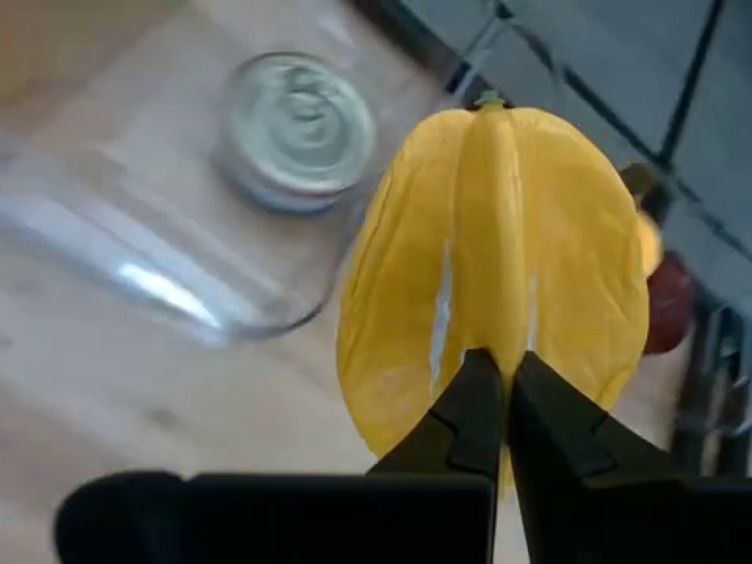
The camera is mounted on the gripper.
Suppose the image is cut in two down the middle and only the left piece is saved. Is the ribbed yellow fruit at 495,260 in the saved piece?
no
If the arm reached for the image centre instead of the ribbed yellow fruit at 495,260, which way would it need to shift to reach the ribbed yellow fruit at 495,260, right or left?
right
